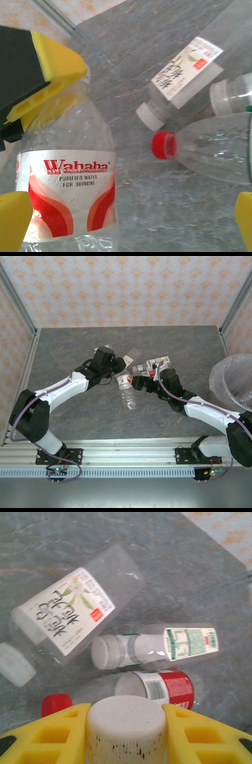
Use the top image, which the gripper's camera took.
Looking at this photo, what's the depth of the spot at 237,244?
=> 0.181 m
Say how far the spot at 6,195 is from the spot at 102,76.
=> 0.397 m
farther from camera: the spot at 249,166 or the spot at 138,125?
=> the spot at 138,125
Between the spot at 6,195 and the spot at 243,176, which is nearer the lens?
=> the spot at 6,195
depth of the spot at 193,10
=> 0.359 m
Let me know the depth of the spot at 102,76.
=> 0.458 m
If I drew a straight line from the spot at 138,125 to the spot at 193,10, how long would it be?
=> 0.232 m
